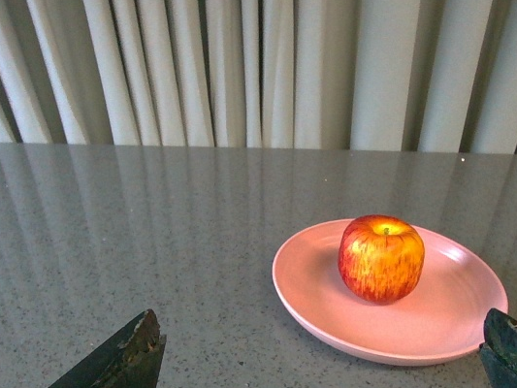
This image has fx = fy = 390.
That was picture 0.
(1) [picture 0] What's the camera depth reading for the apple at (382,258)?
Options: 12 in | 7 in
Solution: 12 in
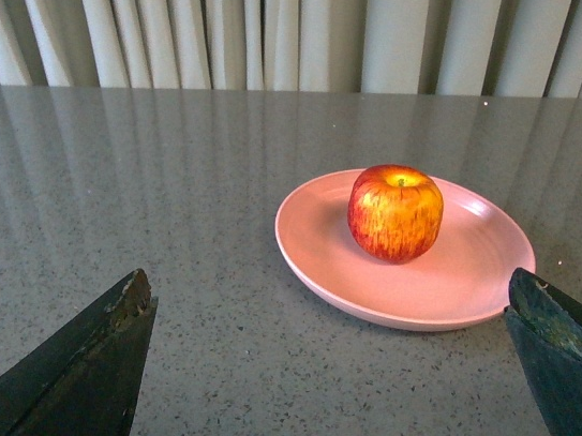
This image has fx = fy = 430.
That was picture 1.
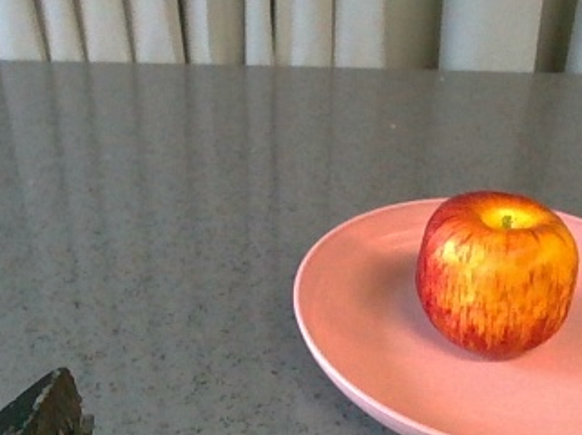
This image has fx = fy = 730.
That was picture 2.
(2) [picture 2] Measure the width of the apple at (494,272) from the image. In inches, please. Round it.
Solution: 3 in.
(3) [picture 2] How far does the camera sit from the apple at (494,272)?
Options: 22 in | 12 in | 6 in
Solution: 12 in
